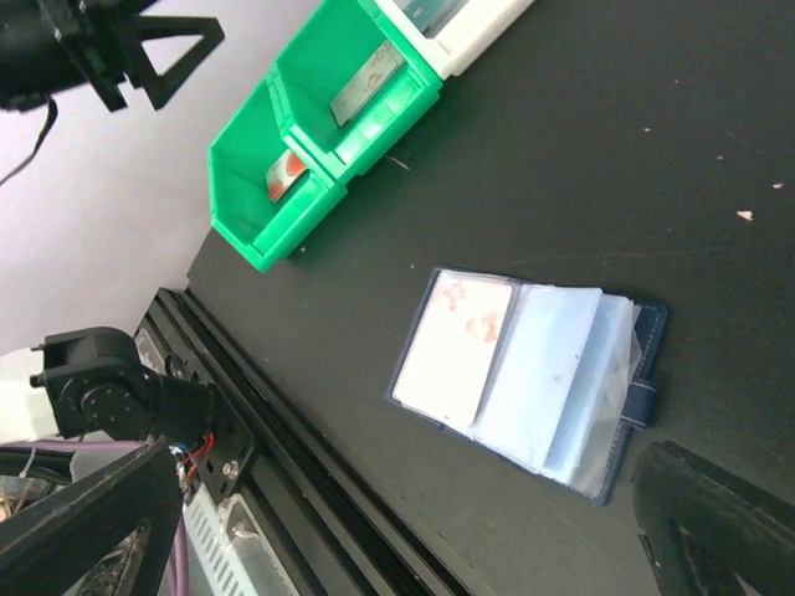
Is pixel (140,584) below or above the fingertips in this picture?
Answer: Pixel (140,584) appears below the fingertips in the picture.
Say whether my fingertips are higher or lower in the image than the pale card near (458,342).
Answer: In the image, the fingertips appear lower than the pale card near (458,342).
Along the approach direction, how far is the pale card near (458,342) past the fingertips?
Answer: Roughly 0.192 m.
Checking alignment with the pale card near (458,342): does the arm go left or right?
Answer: Right, as far as I can tell.
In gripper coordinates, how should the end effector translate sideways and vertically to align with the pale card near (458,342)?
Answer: Go 0.035 m right and 0.086 m down.
